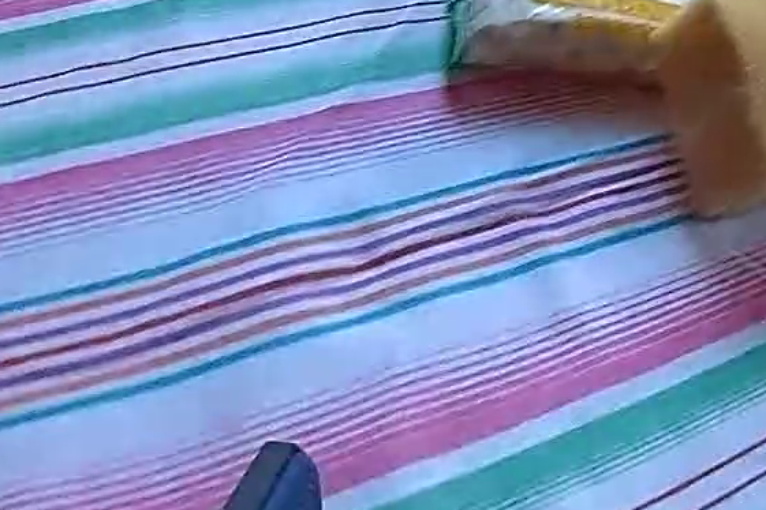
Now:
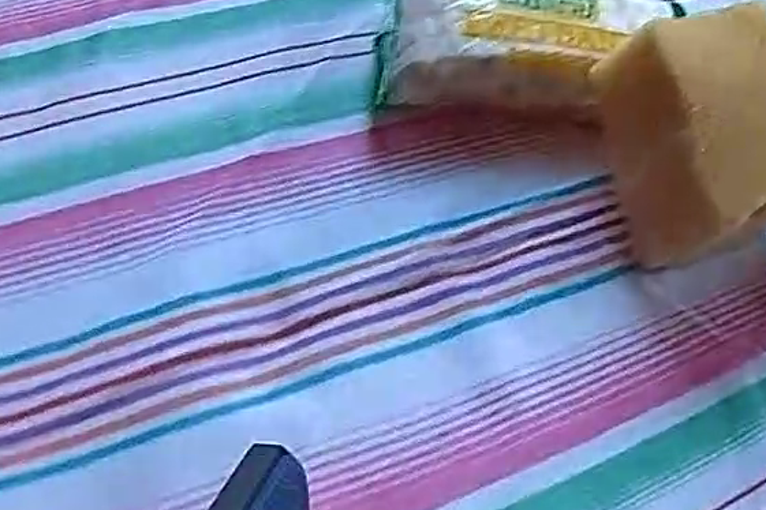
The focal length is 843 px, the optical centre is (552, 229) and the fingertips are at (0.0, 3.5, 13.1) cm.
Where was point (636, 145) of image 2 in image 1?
[696, 102]
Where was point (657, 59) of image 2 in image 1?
[715, 24]
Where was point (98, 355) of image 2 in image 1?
[190, 281]
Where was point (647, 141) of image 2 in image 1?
[707, 98]
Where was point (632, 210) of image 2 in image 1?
[691, 163]
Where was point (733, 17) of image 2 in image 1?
out of view
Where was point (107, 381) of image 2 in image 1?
[199, 304]
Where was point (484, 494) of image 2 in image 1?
[558, 414]
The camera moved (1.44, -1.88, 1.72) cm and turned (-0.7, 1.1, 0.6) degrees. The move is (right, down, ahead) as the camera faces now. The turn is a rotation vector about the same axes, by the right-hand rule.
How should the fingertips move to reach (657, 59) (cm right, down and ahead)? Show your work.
Same point in image 1: (715, 24)
Lens distortion: too large to triangulate
Depth by eye ≈ 22.6 cm
Right of the camera ≈ 2.9 cm
Down from the camera ≈ -4.7 cm
From the fingertips = (right, down, depth) - fingertips = (2.9, -4.7, 22.6) - (0.0, 3.5, 13.1) = (2.9, -8.2, 9.5) cm
Would closing now pinch that exact spot? no
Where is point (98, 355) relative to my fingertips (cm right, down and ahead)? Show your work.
Same point in image 1: (190, 281)
Lens distortion: too large to triangulate
Depth by eye ≈ 18.1 cm
Right of the camera ≈ -10.9 cm
Down from the camera ≈ 3.0 cm
From the fingertips = (right, down, depth) - fingertips = (-10.9, 3.0, 18.1) - (0.0, 3.5, 13.1) = (-10.9, -0.5, 5.0) cm
Would closing now pinch that exact spot? no
